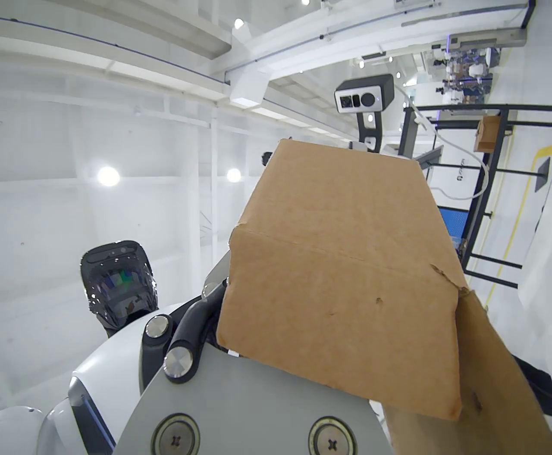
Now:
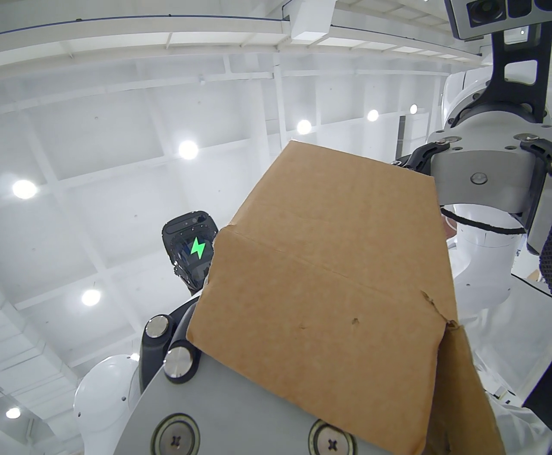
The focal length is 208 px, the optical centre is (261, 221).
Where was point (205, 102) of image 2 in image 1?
[136, 133]
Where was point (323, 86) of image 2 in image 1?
[255, 144]
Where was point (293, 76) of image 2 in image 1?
[230, 130]
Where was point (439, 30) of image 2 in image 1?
[342, 120]
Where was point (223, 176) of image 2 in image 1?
[142, 211]
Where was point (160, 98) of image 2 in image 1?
[83, 118]
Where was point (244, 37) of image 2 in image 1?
[189, 86]
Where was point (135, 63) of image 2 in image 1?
[63, 79]
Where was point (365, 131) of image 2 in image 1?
hidden
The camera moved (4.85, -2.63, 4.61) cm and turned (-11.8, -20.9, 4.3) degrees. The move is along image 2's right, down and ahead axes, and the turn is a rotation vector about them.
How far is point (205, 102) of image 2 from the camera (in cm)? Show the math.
In image 1: (136, 133)
Lens distortion: small
Without the rotation = (136, 133) rotated by (11.8, 20.9, -4.3) degrees = (210, 101)
Disparity in x = 210 - 205 = 5 px, too small to triangulate
Depth: about 323.3 cm
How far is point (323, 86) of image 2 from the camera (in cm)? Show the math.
In image 1: (255, 144)
Lens distortion: too large to triangulate
Depth: about 387.3 cm
